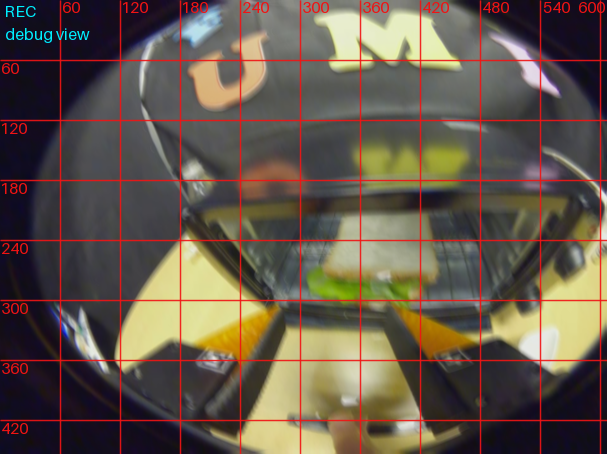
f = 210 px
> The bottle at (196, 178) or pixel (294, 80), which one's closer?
the bottle at (196, 178)
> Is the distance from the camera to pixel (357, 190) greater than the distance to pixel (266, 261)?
no
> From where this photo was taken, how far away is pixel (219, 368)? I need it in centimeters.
5.7 centimetres
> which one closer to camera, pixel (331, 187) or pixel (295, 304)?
pixel (331, 187)
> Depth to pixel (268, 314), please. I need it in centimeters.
13.2 centimetres
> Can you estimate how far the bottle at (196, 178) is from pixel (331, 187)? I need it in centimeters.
19.1 centimetres
